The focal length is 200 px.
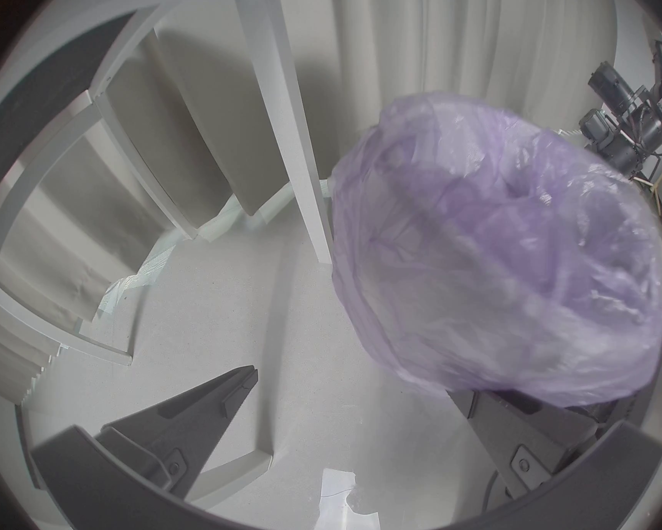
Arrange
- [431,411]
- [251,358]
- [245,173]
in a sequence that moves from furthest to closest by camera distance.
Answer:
1. [245,173]
2. [251,358]
3. [431,411]

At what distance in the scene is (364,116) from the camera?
1.217 ft

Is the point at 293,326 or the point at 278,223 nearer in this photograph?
the point at 293,326

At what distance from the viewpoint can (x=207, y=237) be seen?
0.457 metres

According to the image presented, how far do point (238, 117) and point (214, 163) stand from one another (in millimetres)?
97

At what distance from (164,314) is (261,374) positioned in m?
0.271

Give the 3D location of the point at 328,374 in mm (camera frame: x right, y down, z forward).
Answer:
(-5, 152, 254)

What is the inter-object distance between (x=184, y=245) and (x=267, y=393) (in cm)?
43.3

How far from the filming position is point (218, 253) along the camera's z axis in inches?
16.47

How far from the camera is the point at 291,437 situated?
8.25 inches

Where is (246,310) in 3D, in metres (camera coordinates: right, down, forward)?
(-0.148, 0.077, 0.327)

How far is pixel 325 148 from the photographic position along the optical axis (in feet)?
1.250

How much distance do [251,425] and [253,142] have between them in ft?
1.646

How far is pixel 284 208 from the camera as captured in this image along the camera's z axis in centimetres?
47.7

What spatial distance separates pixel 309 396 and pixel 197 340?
0.223m

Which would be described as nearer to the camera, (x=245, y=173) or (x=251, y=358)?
(x=251, y=358)

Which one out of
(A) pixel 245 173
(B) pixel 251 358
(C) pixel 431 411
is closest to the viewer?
(C) pixel 431 411

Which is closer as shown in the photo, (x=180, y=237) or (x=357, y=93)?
(x=357, y=93)

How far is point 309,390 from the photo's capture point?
0.244m

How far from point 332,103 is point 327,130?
0.177 feet

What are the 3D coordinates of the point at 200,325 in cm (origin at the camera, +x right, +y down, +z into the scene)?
(-24.2, 10.9, 32.0)

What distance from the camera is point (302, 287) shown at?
340 millimetres

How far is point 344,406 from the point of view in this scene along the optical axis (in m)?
0.227
